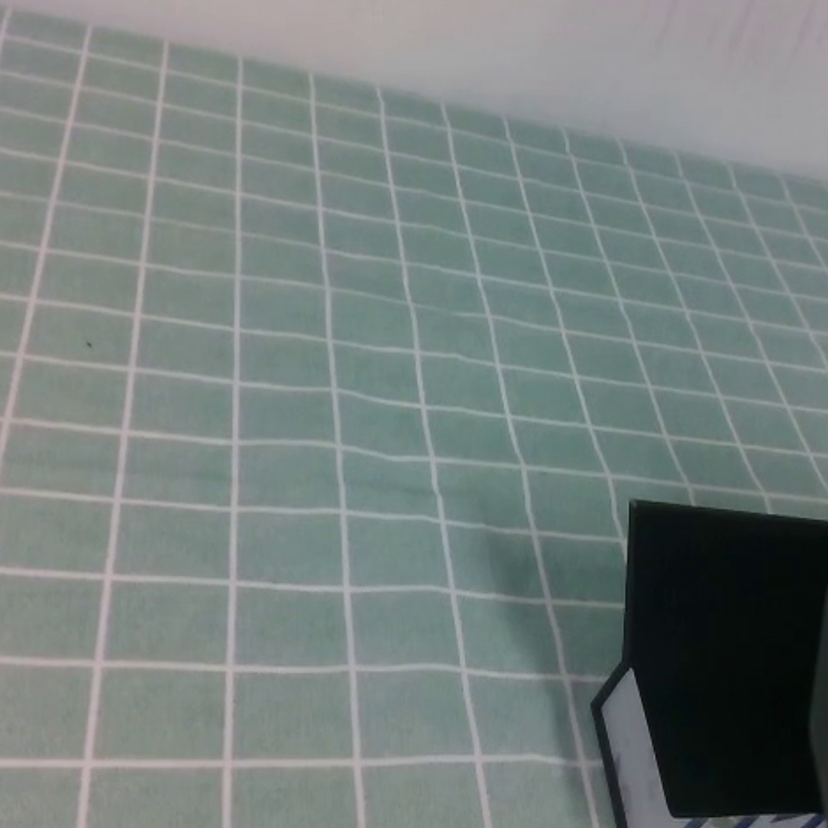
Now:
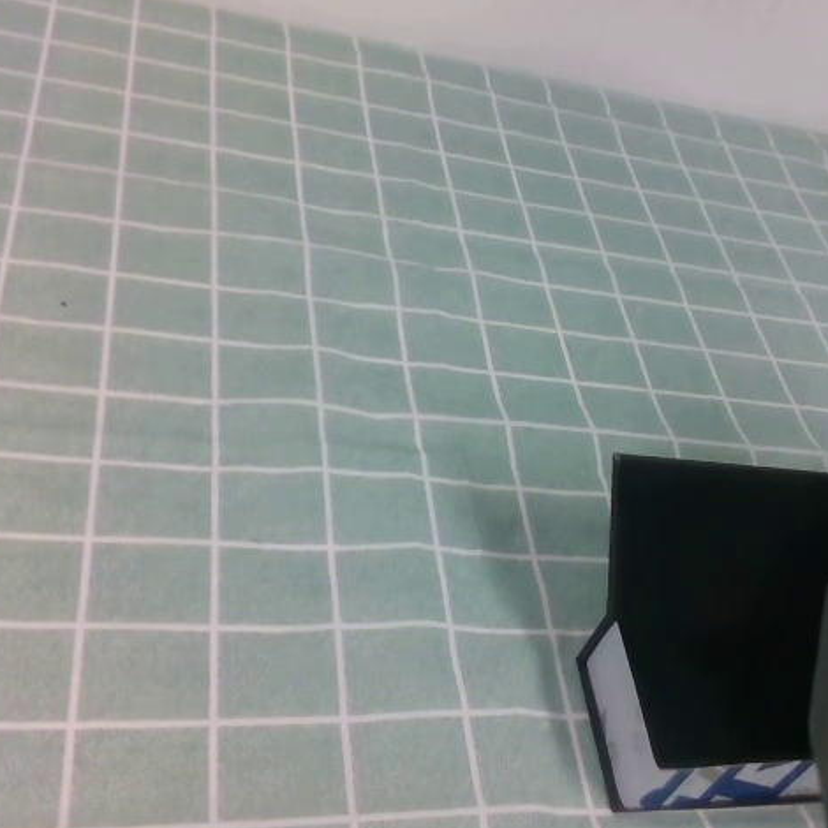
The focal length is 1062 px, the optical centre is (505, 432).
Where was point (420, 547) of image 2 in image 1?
[435, 589]
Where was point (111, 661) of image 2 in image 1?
[128, 700]
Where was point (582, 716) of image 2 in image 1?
[596, 763]
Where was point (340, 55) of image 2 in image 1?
[364, 104]
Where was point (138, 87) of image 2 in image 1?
[165, 133]
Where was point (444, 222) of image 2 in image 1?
[463, 268]
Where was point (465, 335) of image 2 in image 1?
[483, 379]
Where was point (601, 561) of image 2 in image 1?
[616, 606]
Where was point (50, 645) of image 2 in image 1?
[68, 683]
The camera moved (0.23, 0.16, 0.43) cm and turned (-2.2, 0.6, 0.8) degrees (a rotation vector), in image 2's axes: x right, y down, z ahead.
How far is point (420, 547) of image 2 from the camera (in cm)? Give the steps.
Match in image 1: (435, 589)
Lens distortion: small
Without the rotation = (435, 589) rotated by (2.2, -0.6, -0.8) degrees = (426, 549)
Shift in x = 426 - 420 = 6 px, too small to triangulate
Depth ≈ 47.5 cm
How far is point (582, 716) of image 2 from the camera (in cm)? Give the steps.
Match in image 1: (596, 763)
Lens distortion: small
Without the rotation = (596, 763) rotated by (2.2, -0.6, -0.8) degrees = (588, 717)
Shift in x = 588 - 582 = 6 px, too small to triangulate
Depth ≈ 44.6 cm
